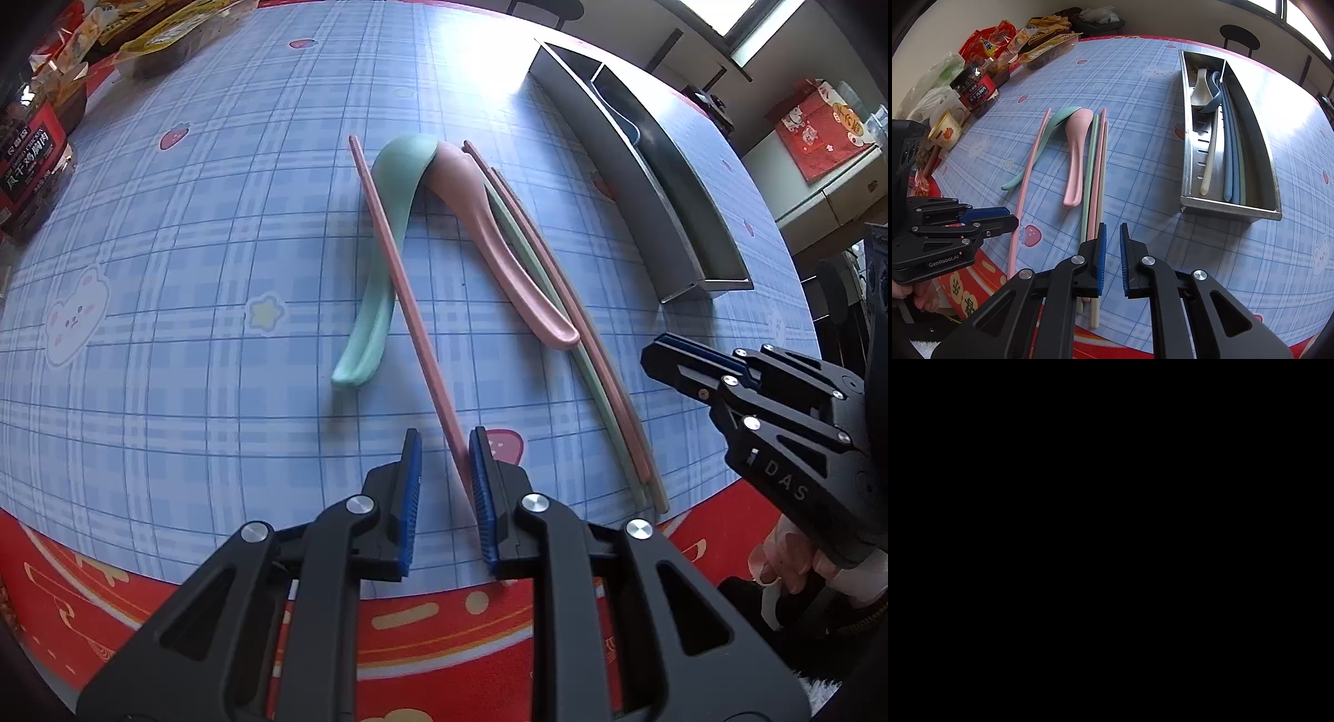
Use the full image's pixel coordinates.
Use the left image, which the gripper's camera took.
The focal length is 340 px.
Which sits in front relative to the camera, the point at column 540, row 131 or the mint spoon seen at column 383, row 249?

the mint spoon seen at column 383, row 249

The point at column 399, row 648 — depth?

~10.9 cm

how far apart the pink spoon seen at column 499, row 244 and the mint spoon seen at column 383, row 249

~6.0 cm

hey which is further back, the pink spoon seen at column 499, row 244 or the lone pink chopstick seen at column 410, row 311

the pink spoon

